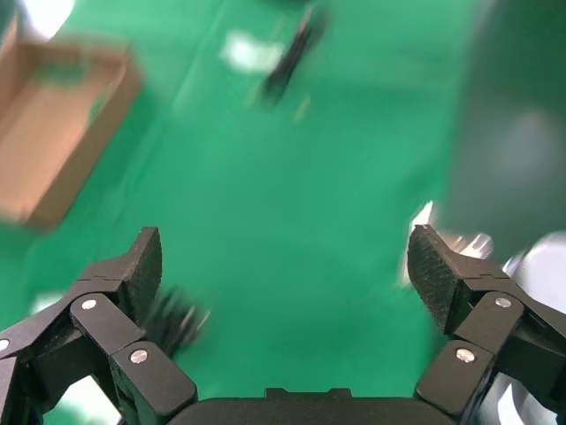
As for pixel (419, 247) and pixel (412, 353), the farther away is pixel (412, 353).
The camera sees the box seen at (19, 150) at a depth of 45.1 centimetres.
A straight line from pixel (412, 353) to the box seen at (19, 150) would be 49.5 centimetres long.
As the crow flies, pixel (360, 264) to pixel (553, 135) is 26.3 centimetres.
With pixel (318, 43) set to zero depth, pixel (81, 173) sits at -7.1 centimetres.
